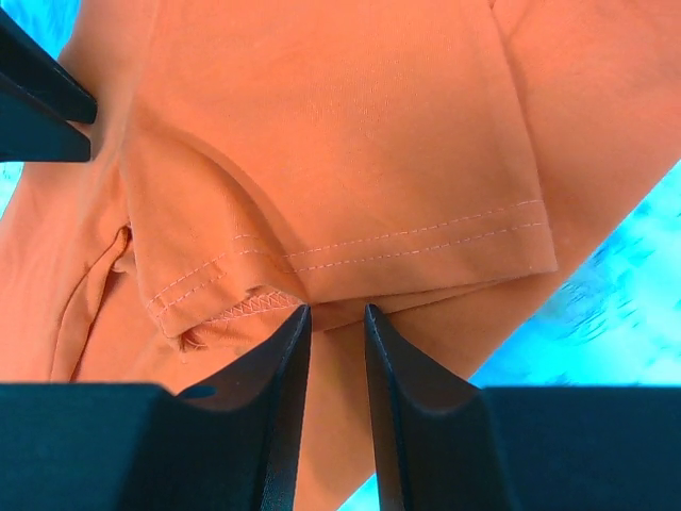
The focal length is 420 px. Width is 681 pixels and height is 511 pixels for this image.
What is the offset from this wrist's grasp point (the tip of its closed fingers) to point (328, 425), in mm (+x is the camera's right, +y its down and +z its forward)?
(-3, 43, 8)

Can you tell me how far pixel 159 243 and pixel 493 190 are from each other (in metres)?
0.117

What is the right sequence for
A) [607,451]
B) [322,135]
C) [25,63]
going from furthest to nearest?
[25,63]
[322,135]
[607,451]

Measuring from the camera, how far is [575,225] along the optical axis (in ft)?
0.400

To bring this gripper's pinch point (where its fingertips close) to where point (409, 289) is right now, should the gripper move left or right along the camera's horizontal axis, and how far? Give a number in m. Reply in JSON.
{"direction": "right", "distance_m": 0.023}

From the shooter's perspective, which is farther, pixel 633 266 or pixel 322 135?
pixel 322 135

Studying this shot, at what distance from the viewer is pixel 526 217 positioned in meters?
0.122

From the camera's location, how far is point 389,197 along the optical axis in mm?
136

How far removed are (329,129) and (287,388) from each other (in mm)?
89

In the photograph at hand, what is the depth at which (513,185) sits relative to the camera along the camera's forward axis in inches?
4.86

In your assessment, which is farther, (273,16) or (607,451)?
(273,16)

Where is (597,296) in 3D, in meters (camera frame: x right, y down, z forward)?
(0.078, 0.011, 0.125)

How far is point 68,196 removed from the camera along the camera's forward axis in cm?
20.1

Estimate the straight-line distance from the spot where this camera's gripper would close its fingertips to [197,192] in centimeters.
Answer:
6.8

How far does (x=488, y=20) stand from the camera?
0.122 metres

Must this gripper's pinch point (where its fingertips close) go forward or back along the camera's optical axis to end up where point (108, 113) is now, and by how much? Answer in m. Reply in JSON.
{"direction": "forward", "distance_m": 0.036}

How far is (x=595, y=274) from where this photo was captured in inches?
4.93

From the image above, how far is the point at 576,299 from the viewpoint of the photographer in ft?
0.419

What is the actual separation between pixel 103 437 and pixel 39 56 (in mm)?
200

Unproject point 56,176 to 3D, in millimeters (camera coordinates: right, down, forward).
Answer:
(-140, -41, 203)

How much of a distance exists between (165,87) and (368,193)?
93 millimetres

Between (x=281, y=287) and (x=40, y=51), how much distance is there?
147 mm

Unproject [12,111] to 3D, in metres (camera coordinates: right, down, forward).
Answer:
(-0.122, -0.055, 0.154)

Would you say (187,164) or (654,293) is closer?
(654,293)

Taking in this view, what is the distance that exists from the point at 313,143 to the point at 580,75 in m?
0.083

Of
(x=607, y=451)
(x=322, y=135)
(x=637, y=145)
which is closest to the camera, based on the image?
(x=607, y=451)

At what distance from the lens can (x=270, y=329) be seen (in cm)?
15.3
